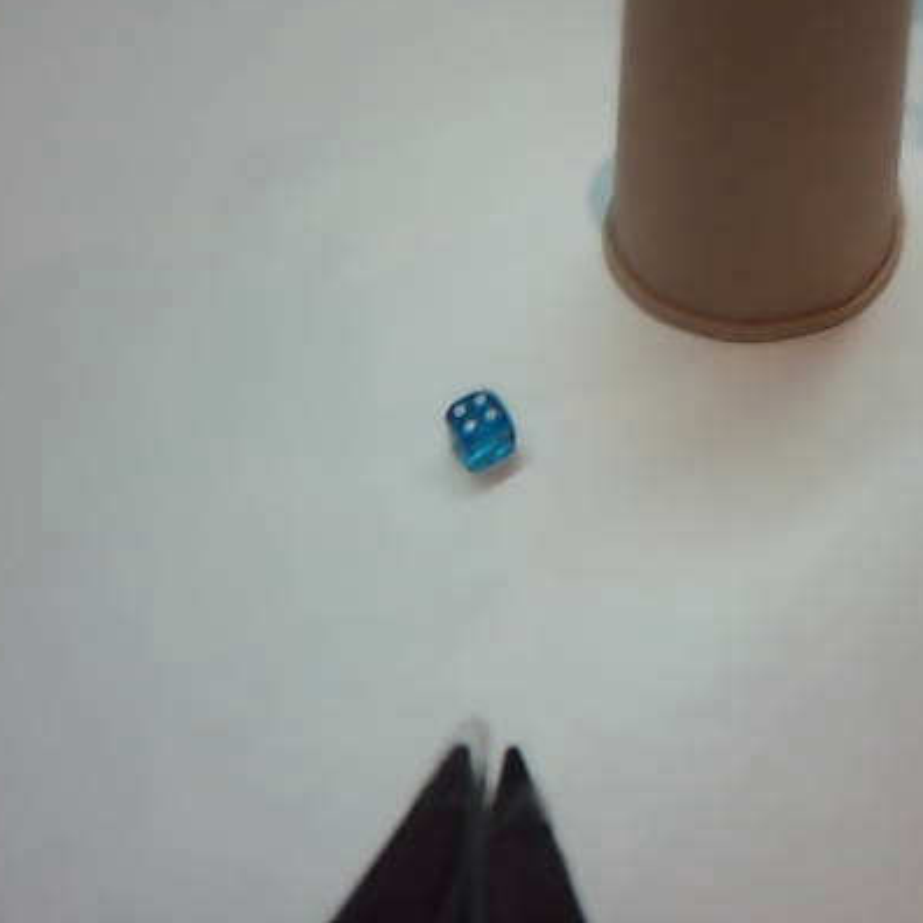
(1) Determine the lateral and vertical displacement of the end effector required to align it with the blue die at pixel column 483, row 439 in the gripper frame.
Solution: left 1.3 centimeters; down 3.9 centimeters
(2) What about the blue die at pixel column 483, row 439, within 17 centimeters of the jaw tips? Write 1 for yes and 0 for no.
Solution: 1
